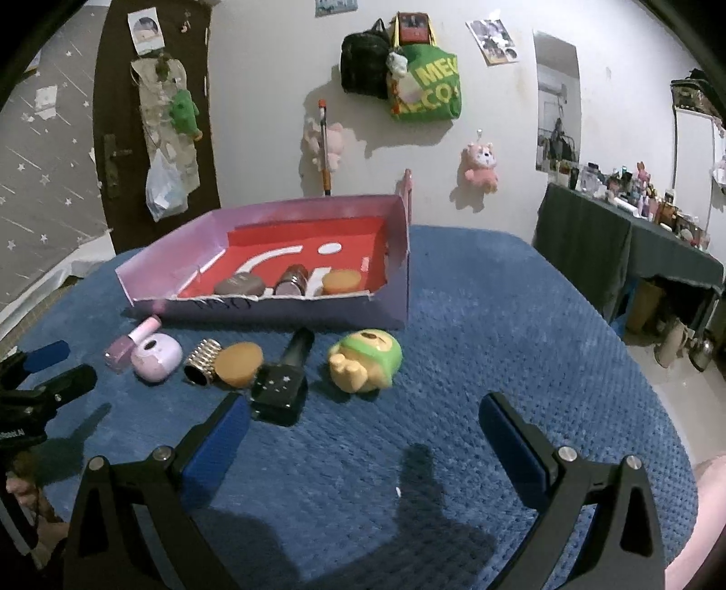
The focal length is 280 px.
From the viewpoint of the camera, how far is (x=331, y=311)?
0.214 meters

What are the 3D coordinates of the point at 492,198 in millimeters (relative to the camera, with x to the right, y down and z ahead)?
(672, -605, 1247)

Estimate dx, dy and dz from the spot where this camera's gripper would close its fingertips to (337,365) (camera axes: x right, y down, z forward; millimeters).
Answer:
(-16, -8, 29)

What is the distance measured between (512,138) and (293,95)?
3.650 feet

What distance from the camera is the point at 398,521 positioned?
0.104 meters

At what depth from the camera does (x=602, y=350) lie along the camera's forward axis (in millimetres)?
183

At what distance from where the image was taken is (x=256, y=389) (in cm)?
15.4

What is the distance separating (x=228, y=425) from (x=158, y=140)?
1304mm

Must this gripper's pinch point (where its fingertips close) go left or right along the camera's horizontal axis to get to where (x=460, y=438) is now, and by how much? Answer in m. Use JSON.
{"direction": "right", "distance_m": 0.054}

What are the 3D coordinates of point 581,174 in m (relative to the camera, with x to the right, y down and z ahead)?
(1.089, -0.704, 0.936)

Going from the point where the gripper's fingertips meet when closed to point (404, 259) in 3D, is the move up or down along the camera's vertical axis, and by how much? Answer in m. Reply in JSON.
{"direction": "up", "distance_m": 0.075}

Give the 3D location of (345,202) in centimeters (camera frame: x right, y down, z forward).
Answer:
(-2.6, -16.1, 37.6)

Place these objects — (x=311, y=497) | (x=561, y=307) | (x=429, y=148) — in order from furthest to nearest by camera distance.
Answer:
(x=429, y=148)
(x=561, y=307)
(x=311, y=497)

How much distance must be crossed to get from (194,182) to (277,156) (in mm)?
453

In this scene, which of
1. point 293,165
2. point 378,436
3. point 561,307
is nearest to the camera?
point 378,436

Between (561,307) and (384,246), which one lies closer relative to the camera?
(561,307)

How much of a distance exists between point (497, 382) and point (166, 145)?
1383 millimetres

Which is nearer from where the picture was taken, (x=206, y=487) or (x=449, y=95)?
(x=206, y=487)

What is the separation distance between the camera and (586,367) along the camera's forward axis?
17.0 cm

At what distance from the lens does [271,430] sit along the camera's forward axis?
0.494ft

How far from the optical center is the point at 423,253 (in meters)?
0.361

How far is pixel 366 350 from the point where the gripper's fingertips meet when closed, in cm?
3.5

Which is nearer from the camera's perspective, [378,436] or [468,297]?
[378,436]

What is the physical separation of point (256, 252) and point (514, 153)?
136.9 centimetres

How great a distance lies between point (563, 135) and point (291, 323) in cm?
164.6

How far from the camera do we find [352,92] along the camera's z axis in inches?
39.60

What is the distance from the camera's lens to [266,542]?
9.3cm
